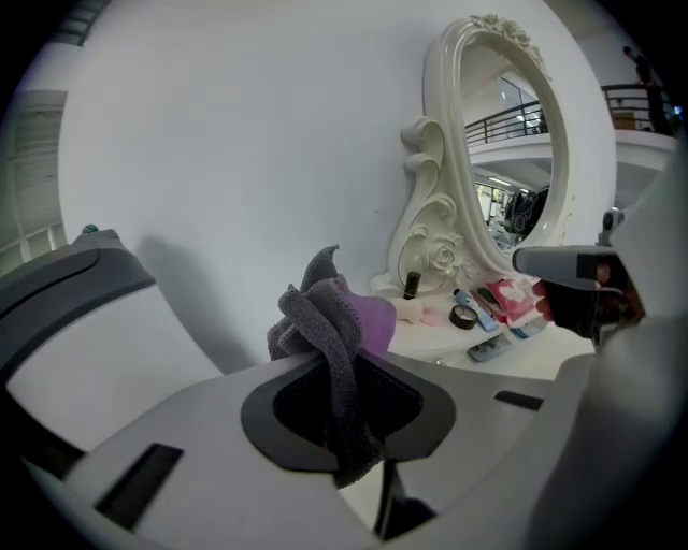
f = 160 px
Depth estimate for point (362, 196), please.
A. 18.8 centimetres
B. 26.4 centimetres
B
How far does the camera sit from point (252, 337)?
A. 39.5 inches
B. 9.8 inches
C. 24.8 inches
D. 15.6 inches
D
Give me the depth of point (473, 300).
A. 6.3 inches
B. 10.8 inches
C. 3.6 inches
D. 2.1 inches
B
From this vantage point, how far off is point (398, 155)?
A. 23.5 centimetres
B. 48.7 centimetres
A
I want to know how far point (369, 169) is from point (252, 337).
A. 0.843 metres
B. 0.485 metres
B
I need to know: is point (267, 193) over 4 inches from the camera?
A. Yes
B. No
A
